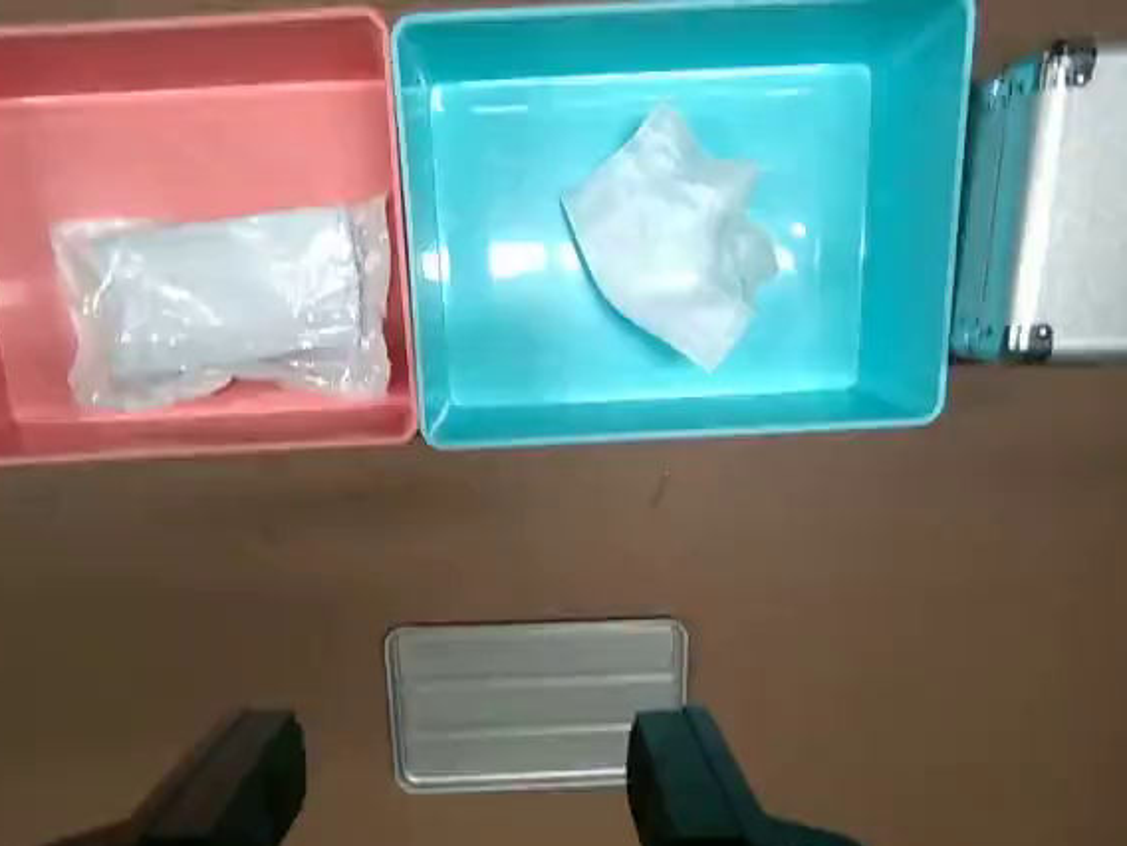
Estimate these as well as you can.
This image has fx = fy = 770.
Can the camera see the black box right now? No.
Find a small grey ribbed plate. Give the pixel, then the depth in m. (x=532, y=698), 0.616 m
